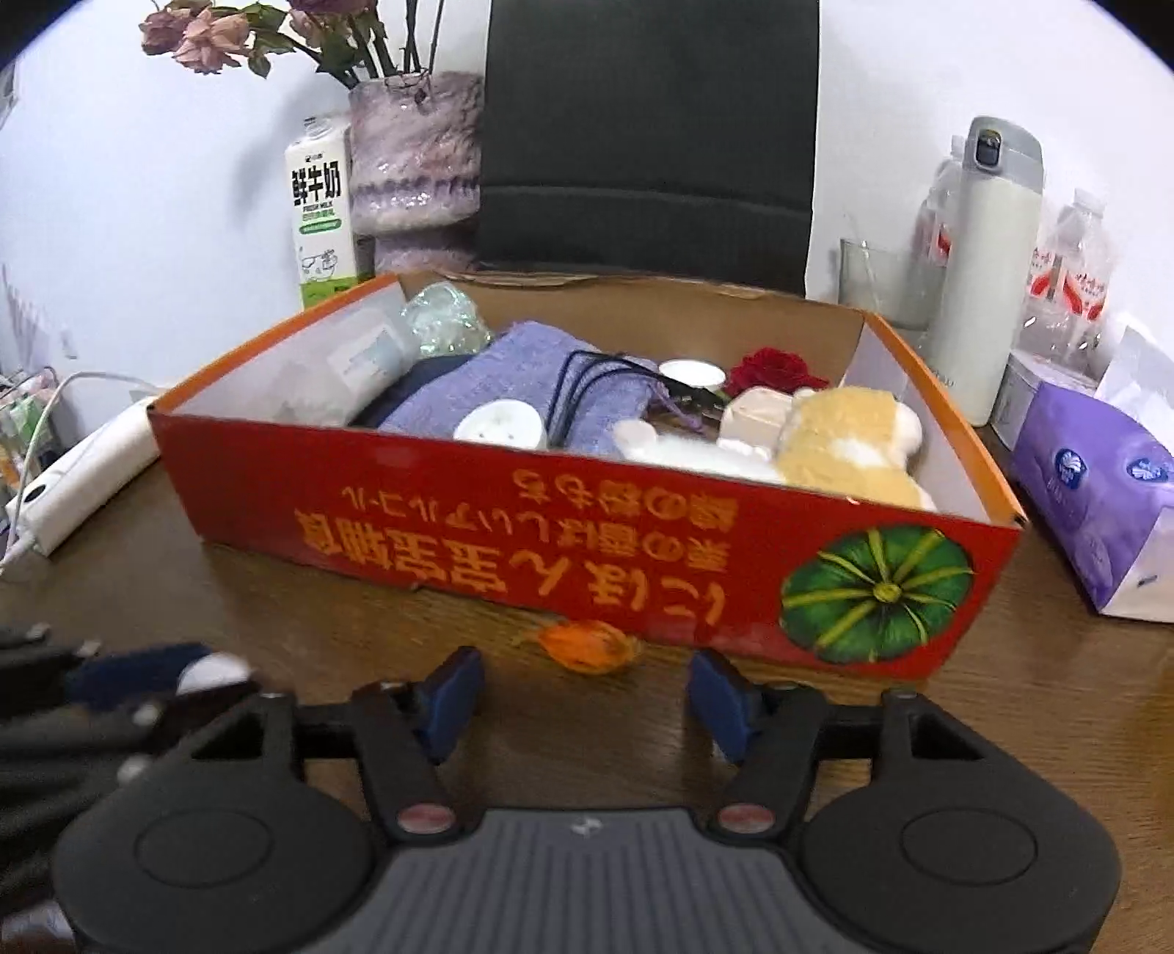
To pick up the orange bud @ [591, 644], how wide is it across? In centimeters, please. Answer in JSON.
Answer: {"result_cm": 1.7}
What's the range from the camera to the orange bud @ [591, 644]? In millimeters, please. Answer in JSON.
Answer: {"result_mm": 163}
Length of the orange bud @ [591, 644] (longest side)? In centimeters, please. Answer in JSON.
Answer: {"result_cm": 3.2}
